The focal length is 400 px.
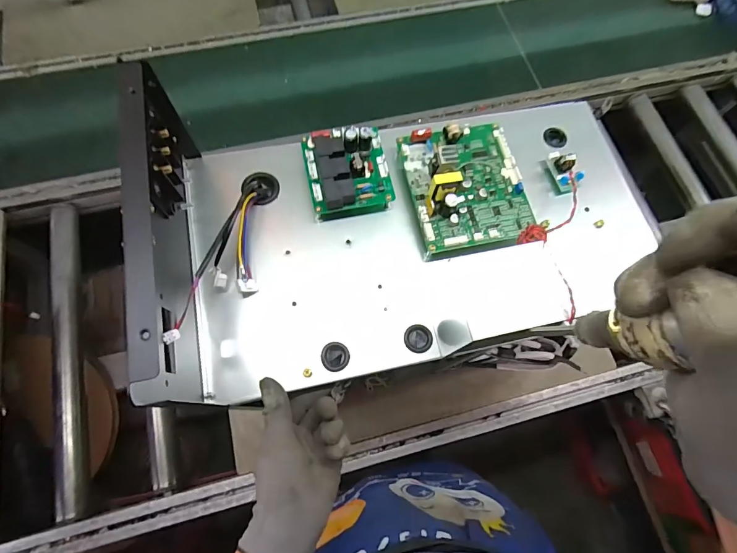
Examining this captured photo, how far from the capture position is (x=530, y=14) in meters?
1.092

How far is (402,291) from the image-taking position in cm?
43.6

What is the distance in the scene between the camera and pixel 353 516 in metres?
0.460

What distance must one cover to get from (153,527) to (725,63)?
5.198 ft

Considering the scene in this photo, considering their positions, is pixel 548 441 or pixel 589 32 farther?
pixel 548 441

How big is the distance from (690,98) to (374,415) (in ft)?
3.592

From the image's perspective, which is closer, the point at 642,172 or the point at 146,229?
the point at 146,229

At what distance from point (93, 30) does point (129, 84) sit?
1059mm

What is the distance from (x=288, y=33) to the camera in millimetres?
1022

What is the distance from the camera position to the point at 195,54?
0.970 metres

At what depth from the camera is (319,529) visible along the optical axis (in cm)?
35.5

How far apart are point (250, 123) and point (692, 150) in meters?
1.072

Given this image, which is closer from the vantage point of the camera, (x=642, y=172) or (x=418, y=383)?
(x=418, y=383)

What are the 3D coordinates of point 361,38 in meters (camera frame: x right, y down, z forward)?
(-0.018, -0.616, 1.043)

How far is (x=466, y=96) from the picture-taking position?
105.0 cm

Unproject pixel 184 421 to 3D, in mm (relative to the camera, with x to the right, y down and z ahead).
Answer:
(-484, 382, 1063)

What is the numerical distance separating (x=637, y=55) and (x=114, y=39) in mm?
1445

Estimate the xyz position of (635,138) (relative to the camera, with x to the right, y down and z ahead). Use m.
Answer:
(0.681, -0.353, 1.031)

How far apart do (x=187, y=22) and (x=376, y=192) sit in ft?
3.612

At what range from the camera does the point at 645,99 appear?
1.002 meters

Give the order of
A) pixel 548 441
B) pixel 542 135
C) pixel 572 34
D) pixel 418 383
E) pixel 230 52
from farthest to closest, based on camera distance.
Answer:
pixel 548 441, pixel 572 34, pixel 230 52, pixel 418 383, pixel 542 135

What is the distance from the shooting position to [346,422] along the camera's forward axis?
0.684 m

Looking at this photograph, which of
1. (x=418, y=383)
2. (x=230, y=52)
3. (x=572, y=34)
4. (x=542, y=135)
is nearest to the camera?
(x=542, y=135)
